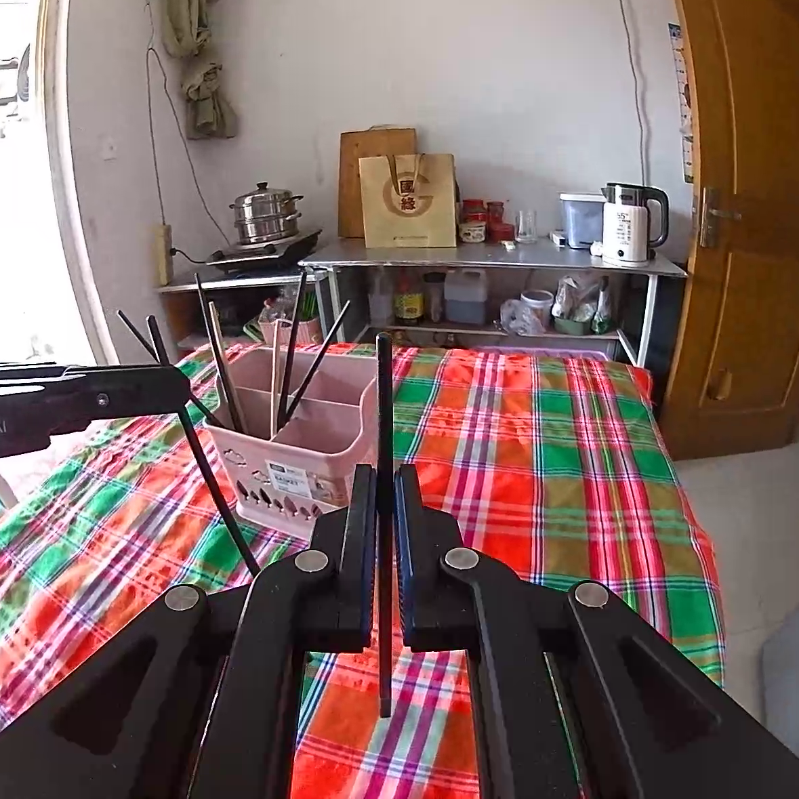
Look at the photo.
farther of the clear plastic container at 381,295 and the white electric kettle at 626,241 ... The clear plastic container.
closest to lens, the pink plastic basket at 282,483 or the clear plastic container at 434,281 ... The pink plastic basket.
